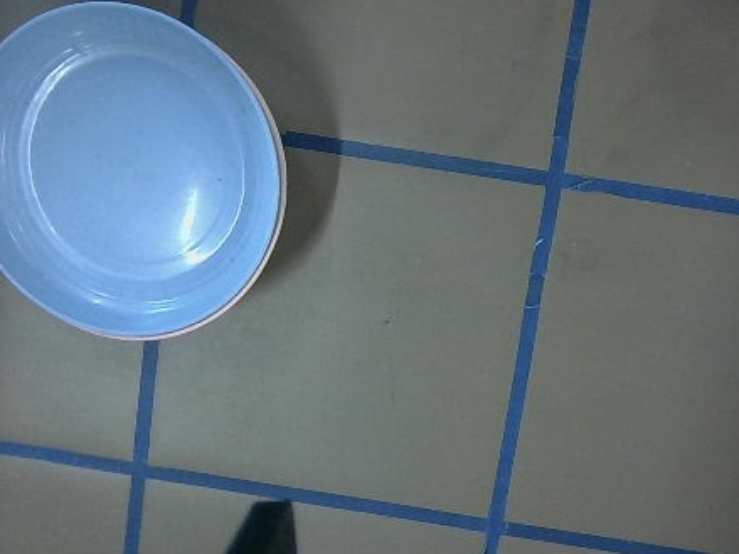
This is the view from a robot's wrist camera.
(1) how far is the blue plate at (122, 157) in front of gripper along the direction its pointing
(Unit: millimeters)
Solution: 348
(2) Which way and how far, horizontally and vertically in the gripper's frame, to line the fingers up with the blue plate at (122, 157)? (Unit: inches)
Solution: left by 9.3, then up by 2.7
